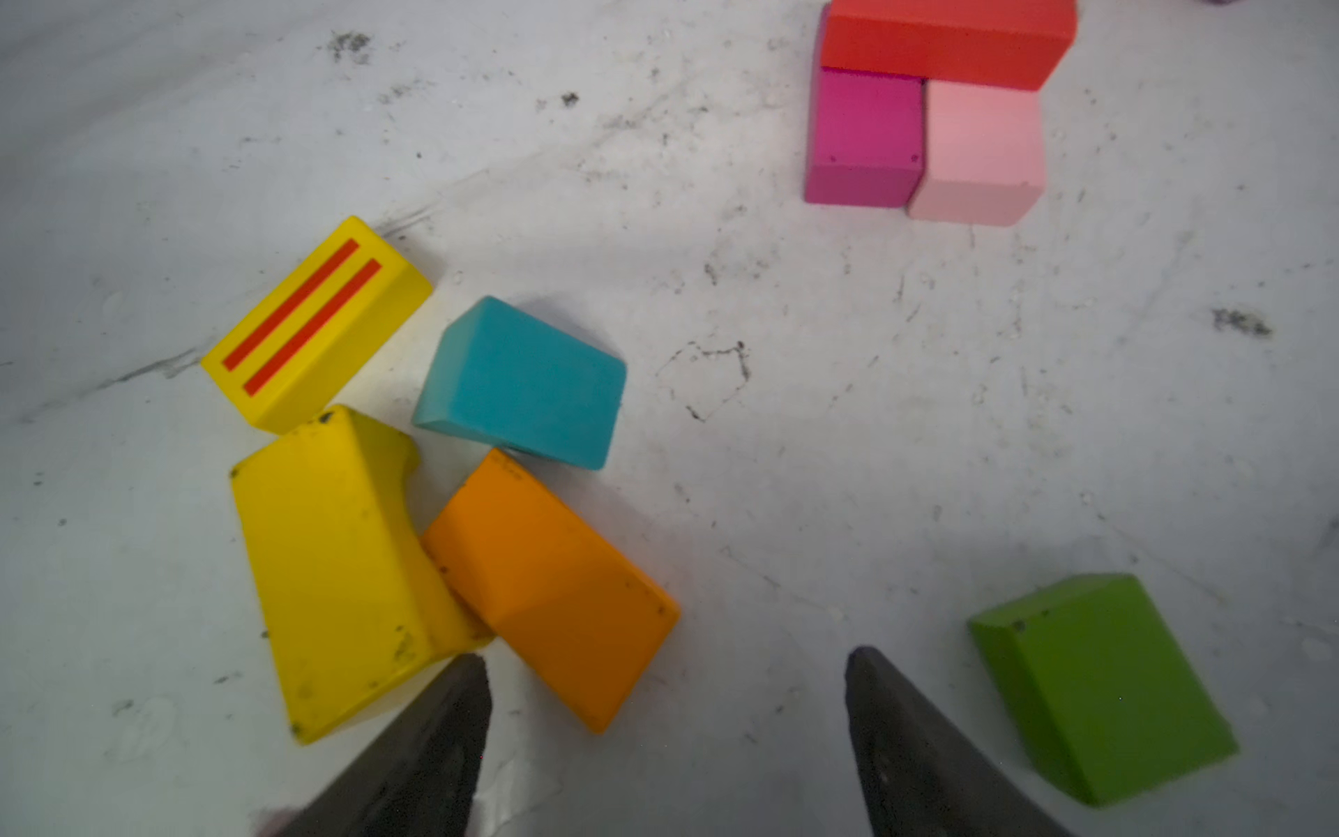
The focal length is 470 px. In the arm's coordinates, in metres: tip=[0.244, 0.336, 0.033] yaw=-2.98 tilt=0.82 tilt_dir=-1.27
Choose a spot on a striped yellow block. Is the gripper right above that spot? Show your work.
Striped yellow block: at (319, 326)
Going straight down, the gripper lands at: (668, 660)
Error right in the picture ≈ -0.093 m
Error up in the picture ≈ 0.080 m
Picture right, in the arm's axes = (cos(yaw), sin(yaw)) = (cos(-2.98), sin(-2.98)) = (-0.987, -0.161)
Picture up, in the arm's axes = (-sin(yaw), cos(yaw)) = (0.161, -0.987)
Move = error right × picture right + error up × picture up = -0.093 × (-0.987, -0.161) + 0.080 × (0.161, -0.987) = (0.105, -0.064) m
Target = tip + move = (0.244, 0.336) + (0.105, -0.064) = (0.349, 0.272) m
Distance to move = √(0.105² + (-0.064)²) = 0.123 m
Lined up (within 0.02 m)? 0.123 ≥ 0.02, so no
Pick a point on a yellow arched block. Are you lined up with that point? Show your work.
Yellow arched block: at (340, 572)
Going straight down, the gripper lands at: (668, 660)
Error right in the picture ≈ -0.063 m
Error up in the picture ≈ 0.018 m
Picture right, in the arm's axes = (cos(yaw), sin(yaw)) = (cos(-2.98), sin(-2.98)) = (-0.987, -0.161)
Picture up, in the arm's axes = (-sin(yaw), cos(yaw)) = (0.161, -0.987)
Move = error right × picture right + error up × picture up = -0.063 × (-0.987, -0.161) + 0.018 × (0.161, -0.987) = (0.065, -0.008) m
Target = tip + move = (0.244, 0.336) + (0.065, -0.008) = (0.309, 0.328) m
Distance to move = √(0.065² + (-0.008)²) = 0.065 m
Lined up (within 0.02 m)? 0.065 ≥ 0.02, so no
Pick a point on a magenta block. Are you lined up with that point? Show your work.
Magenta block: at (862, 138)
Going straight down, the gripper lands at: (668, 660)
Error right in the picture ≈ 0.059 m
Error up in the picture ≈ 0.124 m
Picture right, in the arm's axes = (cos(yaw), sin(yaw)) = (cos(-2.98), sin(-2.98)) = (-0.987, -0.161)
Picture up, in the arm's axes = (-sin(yaw), cos(yaw)) = (0.161, -0.987)
Move = error right × picture right + error up × picture up = 0.059 × (-0.987, -0.161) + 0.124 × (0.161, -0.987) = (-0.038, -0.132) m
Target = tip + move = (0.244, 0.336) + (-0.038, -0.132) = (0.206, 0.204) m
Distance to move = √((-0.038)² + (-0.132)²) = 0.137 m
Lined up (within 0.02 m)? 0.137 ≥ 0.02, so no
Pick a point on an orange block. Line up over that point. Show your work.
Orange block: at (551, 586)
Going straight down, the gripper lands at: (668, 660)
Error right in the picture ≈ -0.024 m
Error up in the picture ≈ 0.016 m
Picture right, in the arm's axes = (cos(yaw), sin(yaw)) = (cos(-2.98), sin(-2.98)) = (-0.987, -0.161)
Picture up, in the arm's axes = (-sin(yaw), cos(yaw)) = (0.161, -0.987)
Move = error right × picture right + error up × picture up = -0.024 × (-0.987, -0.161) + 0.016 × (0.161, -0.987) = (0.026, -0.012) m
Target = tip + move = (0.244, 0.336) + (0.026, -0.012) = (0.270, 0.324) m
Distance to move = √(0.026² + (-0.012)²) = 0.029 m
Lined up already (within 0.02 m)? 0.029 ≥ 0.02, so no
